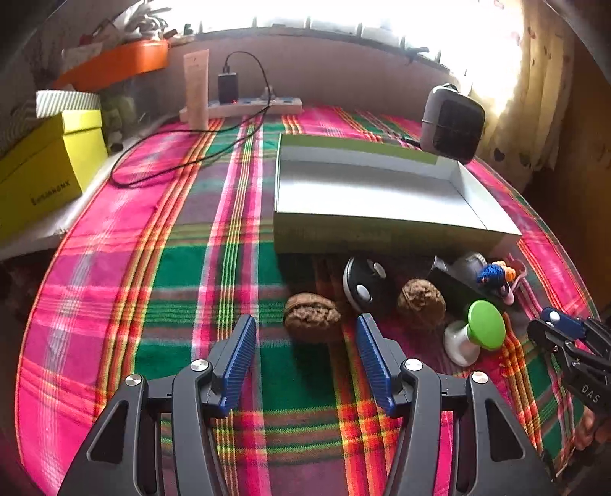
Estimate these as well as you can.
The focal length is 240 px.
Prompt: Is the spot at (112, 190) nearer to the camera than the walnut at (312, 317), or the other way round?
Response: the walnut at (312, 317)

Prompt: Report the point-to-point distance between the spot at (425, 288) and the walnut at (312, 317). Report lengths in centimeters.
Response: 6.7cm

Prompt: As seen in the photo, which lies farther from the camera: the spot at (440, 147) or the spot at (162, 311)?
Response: the spot at (440, 147)

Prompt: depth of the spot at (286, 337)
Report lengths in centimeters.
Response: 12.5cm

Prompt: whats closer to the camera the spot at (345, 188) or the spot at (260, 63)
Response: the spot at (345, 188)

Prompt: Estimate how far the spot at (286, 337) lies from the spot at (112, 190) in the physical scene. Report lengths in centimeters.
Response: 27.4cm

